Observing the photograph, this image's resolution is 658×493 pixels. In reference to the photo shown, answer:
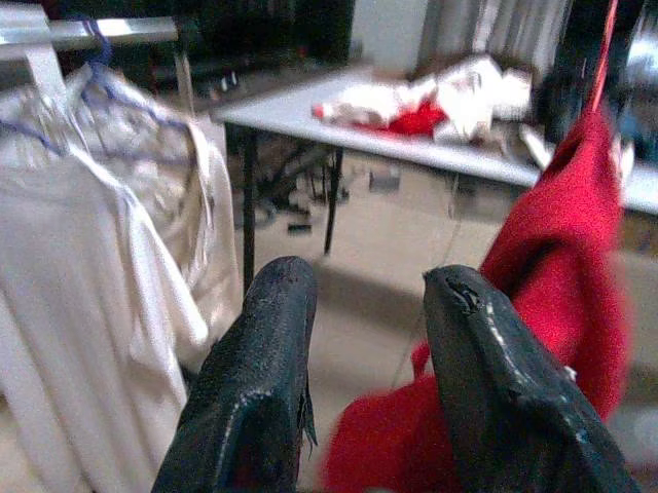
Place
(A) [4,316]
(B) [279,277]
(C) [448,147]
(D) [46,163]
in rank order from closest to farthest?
(B) [279,277], (D) [46,163], (A) [4,316], (C) [448,147]

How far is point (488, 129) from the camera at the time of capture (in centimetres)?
85.3

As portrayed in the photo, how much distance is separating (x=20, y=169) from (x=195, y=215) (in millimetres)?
257

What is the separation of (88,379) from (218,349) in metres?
0.710

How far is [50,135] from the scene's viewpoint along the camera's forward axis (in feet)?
1.710

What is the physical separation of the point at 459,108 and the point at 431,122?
6.8cm

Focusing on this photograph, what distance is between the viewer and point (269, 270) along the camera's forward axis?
0.300ft

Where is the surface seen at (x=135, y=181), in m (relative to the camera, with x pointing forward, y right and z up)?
(0.647, -0.310, 0.109)

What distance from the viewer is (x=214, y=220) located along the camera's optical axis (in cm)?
69.0

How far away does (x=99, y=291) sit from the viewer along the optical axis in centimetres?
53.2

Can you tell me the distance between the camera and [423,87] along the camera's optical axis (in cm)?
95.8

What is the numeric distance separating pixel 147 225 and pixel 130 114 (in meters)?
0.213

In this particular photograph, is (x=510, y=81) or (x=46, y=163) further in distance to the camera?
(x=510, y=81)

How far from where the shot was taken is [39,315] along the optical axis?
58.8 centimetres

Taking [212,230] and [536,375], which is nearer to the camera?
[536,375]

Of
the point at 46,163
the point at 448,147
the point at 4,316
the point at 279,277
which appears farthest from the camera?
the point at 448,147

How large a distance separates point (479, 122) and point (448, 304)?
0.880 meters

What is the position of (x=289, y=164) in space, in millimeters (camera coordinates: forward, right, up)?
(1216, -127, 251)

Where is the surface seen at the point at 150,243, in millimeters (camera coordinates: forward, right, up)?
(486, -214, 8)

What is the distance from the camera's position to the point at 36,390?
69.0cm

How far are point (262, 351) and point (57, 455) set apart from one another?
977mm

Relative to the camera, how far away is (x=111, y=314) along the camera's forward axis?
1.799 ft

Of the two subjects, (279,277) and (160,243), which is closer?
(279,277)
